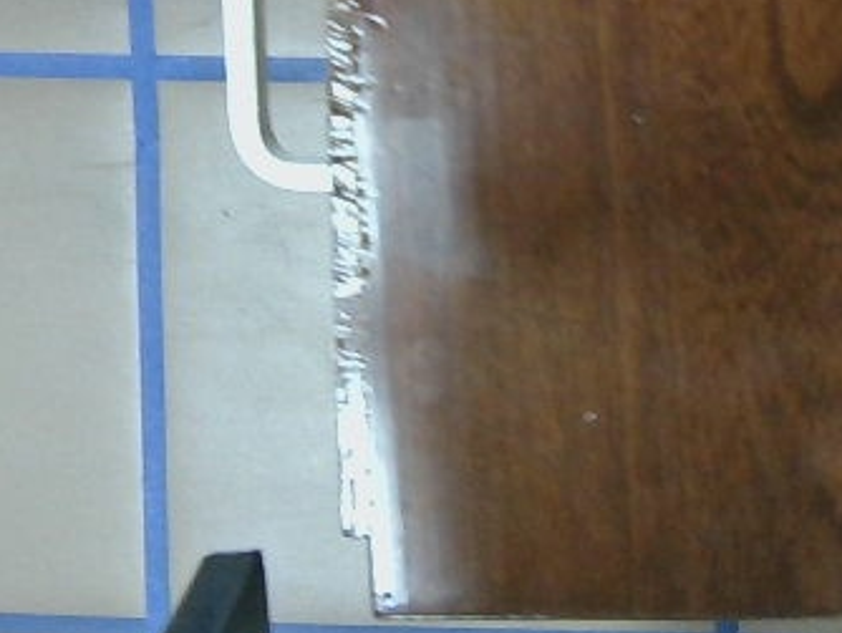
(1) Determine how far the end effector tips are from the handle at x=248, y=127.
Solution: Approx. 186 mm
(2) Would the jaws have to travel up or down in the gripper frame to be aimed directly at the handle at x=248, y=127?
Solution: Up
